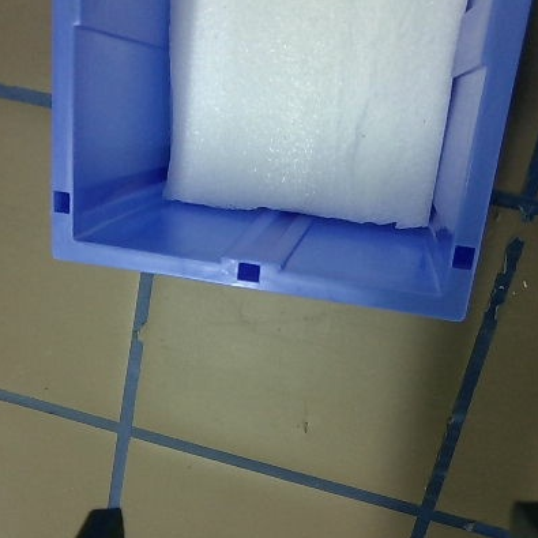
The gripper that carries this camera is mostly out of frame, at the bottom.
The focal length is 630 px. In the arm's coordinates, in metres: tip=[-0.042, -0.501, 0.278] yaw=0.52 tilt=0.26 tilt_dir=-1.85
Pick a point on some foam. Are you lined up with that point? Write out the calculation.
Foam: at (311, 70)
Going straight down, the gripper lands at: (358, 261)
Error right in the image ~ -0.029 m
Error up in the image ~ 0.122 m
Image right, in the arm's axes = (cos(yaw), sin(yaw)) = (cos(0.52), sin(0.52)) = (0.868, 0.497)
Image up, in the arm's axes = (-sin(yaw), cos(yaw)) = (-0.497, 0.868)
Move = error right * image right + error up * image up = -0.029 * (0.868, 0.497) + 0.122 * (-0.497, 0.868) = (-0.086, 0.091) m
Goal = tip + move = (-0.042, -0.501) + (-0.086, 0.091) = (-0.128, -0.410) m
Length of the move = sqrt((-0.086)**2 + 0.091**2) = 0.125 m
Lined up (within 0.02 m)? 0.125 >= 0.02, so no
